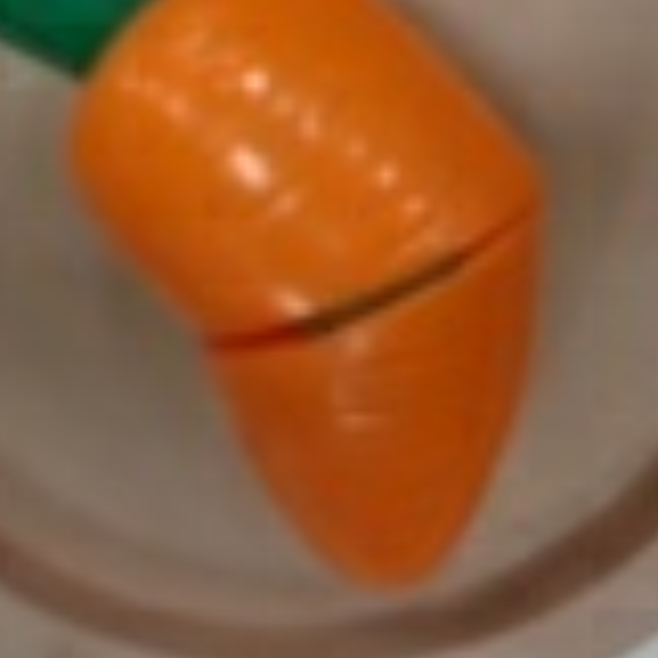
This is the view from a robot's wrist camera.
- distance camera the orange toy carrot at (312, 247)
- 0.111 m
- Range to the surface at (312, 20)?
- 0.110 m
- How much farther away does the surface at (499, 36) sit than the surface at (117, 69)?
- 0.021 m
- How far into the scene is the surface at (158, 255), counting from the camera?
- 0.115 m
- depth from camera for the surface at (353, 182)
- 0.110 m
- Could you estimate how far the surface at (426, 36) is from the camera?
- 0.131 m
